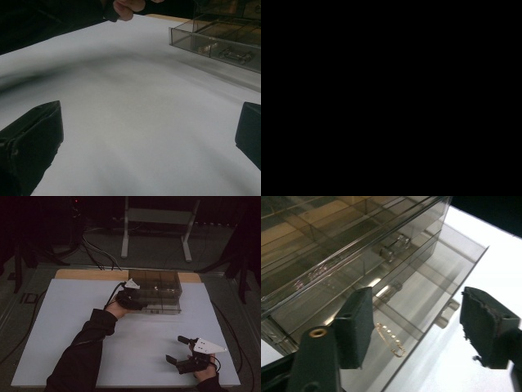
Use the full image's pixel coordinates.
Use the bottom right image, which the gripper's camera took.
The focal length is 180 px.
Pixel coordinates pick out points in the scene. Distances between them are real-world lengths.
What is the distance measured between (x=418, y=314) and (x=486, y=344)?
0.146 meters

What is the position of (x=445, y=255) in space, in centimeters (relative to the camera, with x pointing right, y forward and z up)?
(8.4, 27.5, 6.1)

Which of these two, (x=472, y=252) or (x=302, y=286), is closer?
(x=302, y=286)

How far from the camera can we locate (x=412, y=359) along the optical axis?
19.0cm

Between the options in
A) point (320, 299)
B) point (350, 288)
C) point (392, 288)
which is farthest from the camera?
point (392, 288)

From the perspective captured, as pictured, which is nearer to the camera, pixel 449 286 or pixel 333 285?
pixel 333 285

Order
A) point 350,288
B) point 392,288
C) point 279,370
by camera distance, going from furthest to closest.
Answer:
point 392,288, point 350,288, point 279,370

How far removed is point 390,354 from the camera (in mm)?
191

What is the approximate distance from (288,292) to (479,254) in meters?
0.217

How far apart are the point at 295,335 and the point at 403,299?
14.1 centimetres

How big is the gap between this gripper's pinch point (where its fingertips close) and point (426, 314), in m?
0.117

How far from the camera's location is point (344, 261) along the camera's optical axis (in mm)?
124

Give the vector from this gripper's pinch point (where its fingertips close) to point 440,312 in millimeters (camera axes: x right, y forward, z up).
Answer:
(28, 42, -9)

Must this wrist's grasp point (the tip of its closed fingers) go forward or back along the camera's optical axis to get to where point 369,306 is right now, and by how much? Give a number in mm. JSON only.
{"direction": "back", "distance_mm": 19}

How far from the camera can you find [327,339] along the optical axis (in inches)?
2.58

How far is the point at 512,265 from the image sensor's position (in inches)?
11.67

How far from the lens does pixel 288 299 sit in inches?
3.94

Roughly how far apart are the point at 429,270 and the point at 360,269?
14.9cm

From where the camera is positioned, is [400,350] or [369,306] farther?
[400,350]

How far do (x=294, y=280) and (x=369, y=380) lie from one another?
12.0cm

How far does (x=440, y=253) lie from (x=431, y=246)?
0.036 meters

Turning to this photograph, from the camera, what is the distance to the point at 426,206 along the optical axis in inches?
6.98

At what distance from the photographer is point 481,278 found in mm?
270

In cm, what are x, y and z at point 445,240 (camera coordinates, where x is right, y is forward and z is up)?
(7.7, 25.1, 7.7)

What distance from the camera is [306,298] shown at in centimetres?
11.2

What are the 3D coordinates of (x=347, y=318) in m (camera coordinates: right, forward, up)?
(-0.017, 0.072, -0.010)

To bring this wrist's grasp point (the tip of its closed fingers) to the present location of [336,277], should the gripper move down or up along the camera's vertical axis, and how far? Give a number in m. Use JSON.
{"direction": "up", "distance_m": 0.019}
